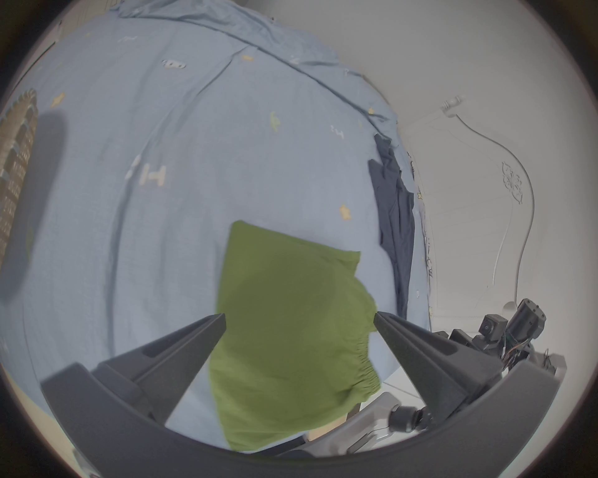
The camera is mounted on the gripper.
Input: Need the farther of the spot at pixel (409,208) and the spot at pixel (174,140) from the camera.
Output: spot at pixel (409,208)
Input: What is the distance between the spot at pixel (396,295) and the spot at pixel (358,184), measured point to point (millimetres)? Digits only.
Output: 331
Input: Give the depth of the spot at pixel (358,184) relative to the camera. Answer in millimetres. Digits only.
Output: 384
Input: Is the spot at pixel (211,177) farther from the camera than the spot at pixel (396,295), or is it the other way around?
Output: spot at pixel (396,295)
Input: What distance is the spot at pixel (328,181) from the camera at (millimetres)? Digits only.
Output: 313
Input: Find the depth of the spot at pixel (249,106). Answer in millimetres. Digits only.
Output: 232
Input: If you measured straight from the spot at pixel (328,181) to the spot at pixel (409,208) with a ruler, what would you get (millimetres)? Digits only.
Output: 489
